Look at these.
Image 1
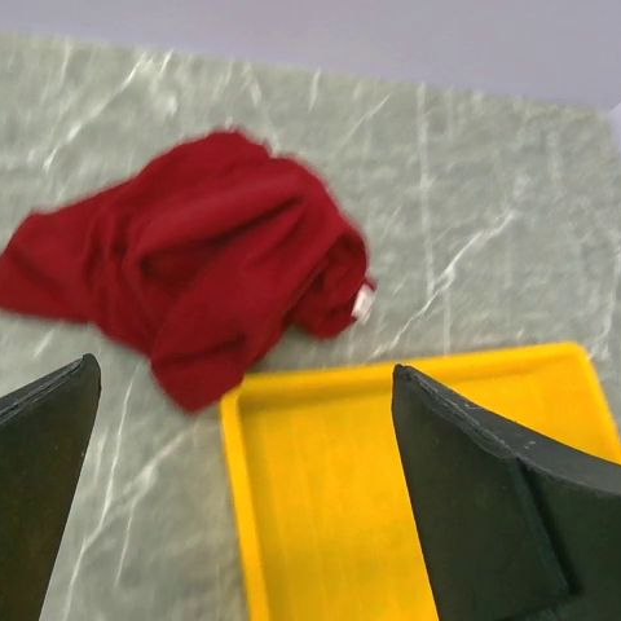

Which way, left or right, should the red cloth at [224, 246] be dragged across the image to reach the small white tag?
right
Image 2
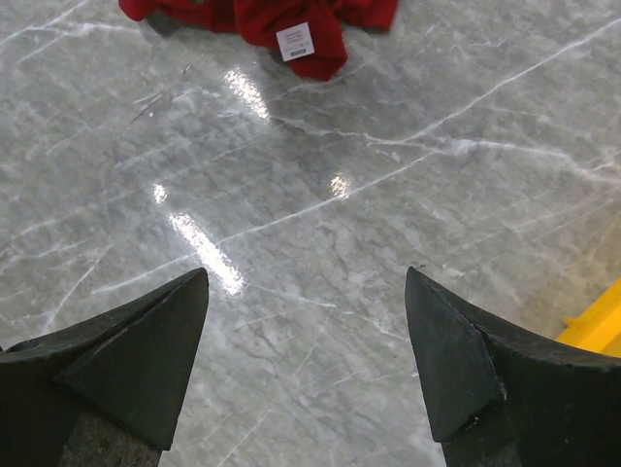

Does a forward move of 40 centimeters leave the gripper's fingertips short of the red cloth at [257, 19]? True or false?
false
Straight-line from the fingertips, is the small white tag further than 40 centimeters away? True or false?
false
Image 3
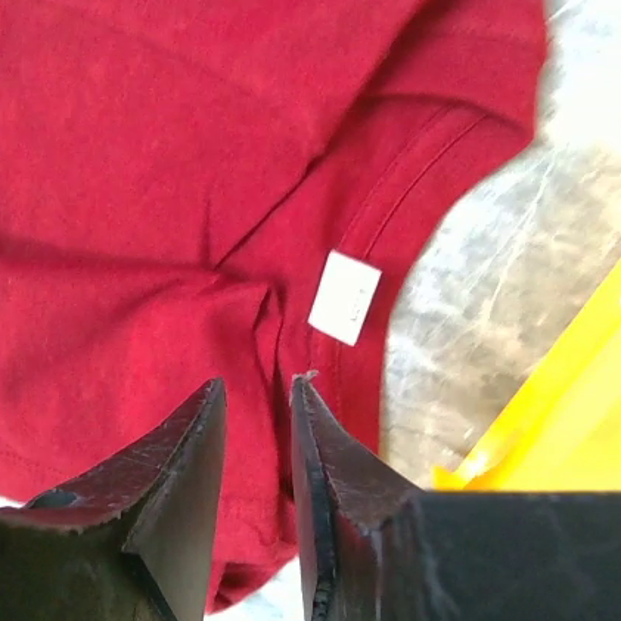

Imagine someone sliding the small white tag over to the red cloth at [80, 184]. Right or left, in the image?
left
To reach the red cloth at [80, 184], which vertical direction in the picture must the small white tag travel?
up
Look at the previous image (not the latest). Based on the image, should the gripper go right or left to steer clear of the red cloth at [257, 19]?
right
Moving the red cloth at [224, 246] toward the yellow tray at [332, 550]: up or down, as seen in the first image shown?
down
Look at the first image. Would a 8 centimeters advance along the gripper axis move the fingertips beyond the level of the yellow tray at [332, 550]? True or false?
true
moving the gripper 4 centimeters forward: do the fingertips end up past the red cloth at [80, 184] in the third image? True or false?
false
